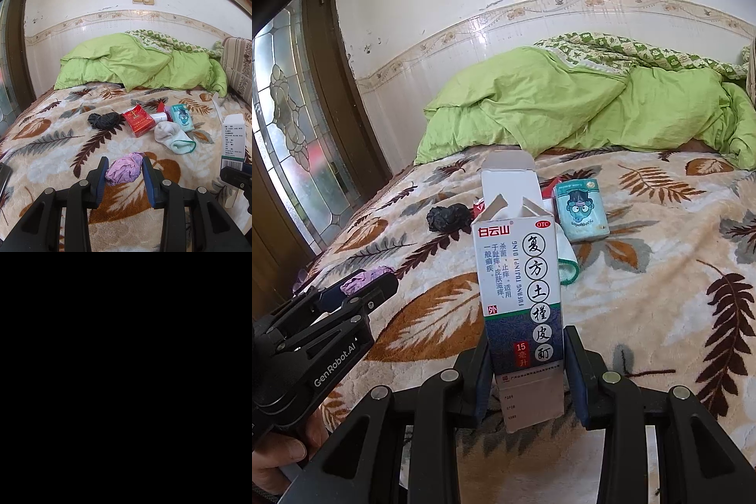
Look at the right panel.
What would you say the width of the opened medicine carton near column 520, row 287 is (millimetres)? 34 millimetres
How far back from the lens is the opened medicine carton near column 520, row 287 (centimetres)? 10.0 centimetres
